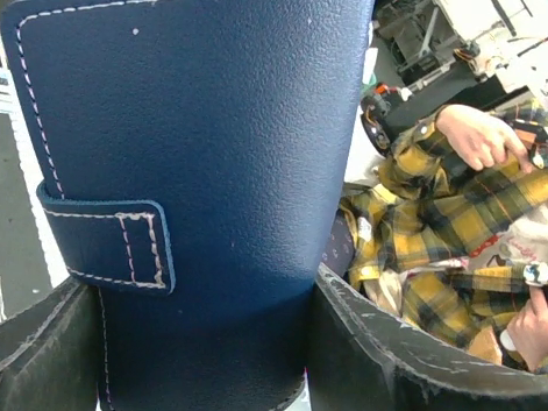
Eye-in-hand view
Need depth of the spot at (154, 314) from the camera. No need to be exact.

Maybe 11 cm.

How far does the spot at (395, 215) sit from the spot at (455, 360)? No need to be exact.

About 99 cm, straight-line.

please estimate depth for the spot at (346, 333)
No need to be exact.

About 9 cm from the camera.

